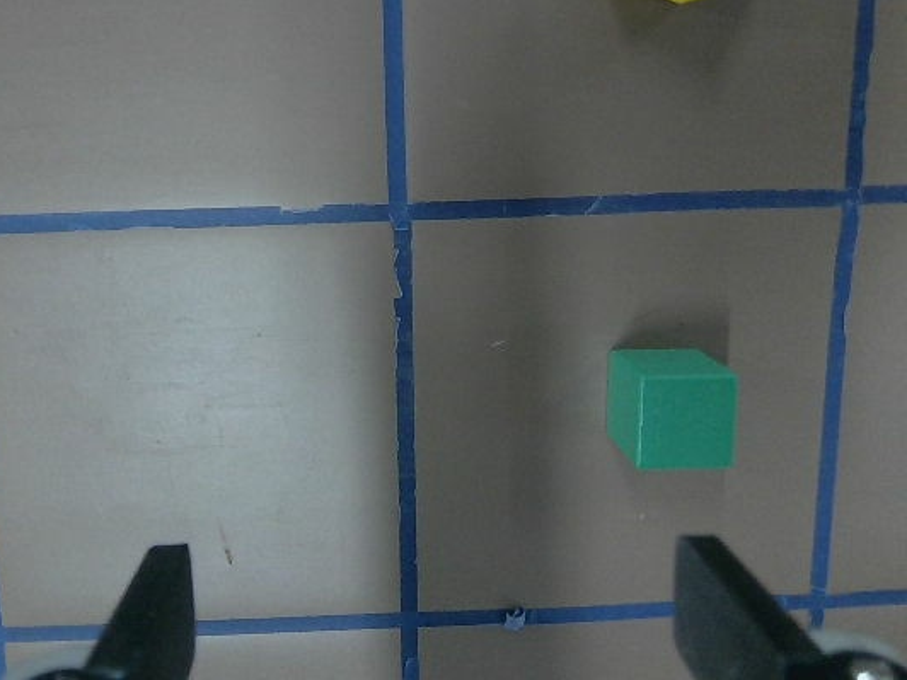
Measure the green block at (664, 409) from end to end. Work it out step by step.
Actual span ≈ 6.6 cm
Opposite edges: (607, 409), (735, 409)
Apparent span = 735 − 607 = 128 px
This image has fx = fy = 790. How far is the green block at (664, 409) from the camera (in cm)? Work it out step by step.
Depth = focal length × actual span ÷ apparent span = 790 × 6.6 ÷ 128 = 40.7 cm
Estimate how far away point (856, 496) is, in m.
0.452
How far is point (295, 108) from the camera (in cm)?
41.1
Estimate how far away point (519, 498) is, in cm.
45.1
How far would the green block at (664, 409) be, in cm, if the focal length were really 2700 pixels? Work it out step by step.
Depth = focal length × actual span ÷ apparent span = 2700 × 6.6 ÷ 128 = 139.2 cm
